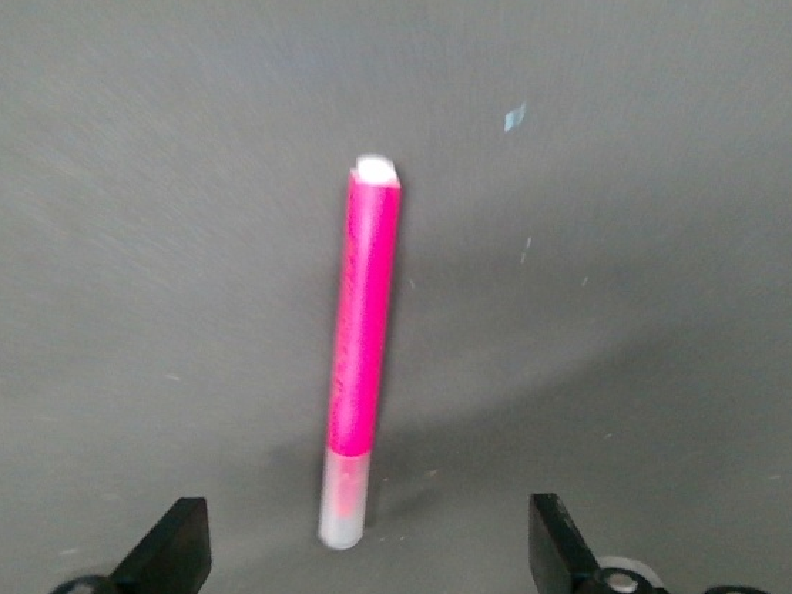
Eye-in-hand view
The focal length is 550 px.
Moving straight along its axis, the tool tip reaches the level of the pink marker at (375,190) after 2.1 centimeters.
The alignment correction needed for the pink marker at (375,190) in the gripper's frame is 0.0 centimeters to the right and 10.3 centimeters up.
